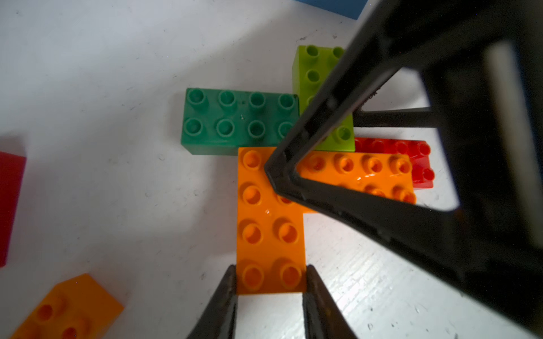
<question>How far is it from the surface at (x=325, y=65) over to the surface at (x=129, y=263) in inches?</question>
<answer>6.5 in</answer>
<question>Does the surface at (x=81, y=276) lie beyond 10 in of the camera?</question>
<answer>No</answer>
<question>Could you estimate how far the surface at (x=155, y=241) is from the camera in inches?</question>
<answer>4.9 in</answer>
<question>Along the viewing direction, how far away is the surface at (x=55, y=174) in inches?</question>
<answer>5.0 in</answer>
<question>closer one? the surface at (x=83, y=325) / the surface at (x=129, y=263)</question>
<answer>The surface at (x=83, y=325)</answer>
<question>Tell me the distance between the surface at (x=48, y=272) and the surface at (x=83, y=325). Give it in inches.</question>
<answer>1.9 in</answer>
<question>Say the depth of the surface at (x=48, y=272). Give it in inches.</question>
<answer>4.5 in</answer>
<question>what is distance of the surface at (x=325, y=65) to the camera
Give it in inches.</question>
<answer>4.4 in</answer>
